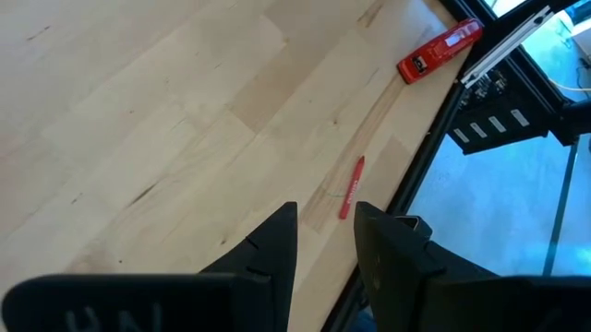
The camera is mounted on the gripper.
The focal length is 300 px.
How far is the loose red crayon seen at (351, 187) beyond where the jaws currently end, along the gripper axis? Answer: about 24.8cm
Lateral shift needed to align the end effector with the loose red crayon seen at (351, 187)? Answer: right: 5.5cm
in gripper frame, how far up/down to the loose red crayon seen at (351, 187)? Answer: down: 9.5cm
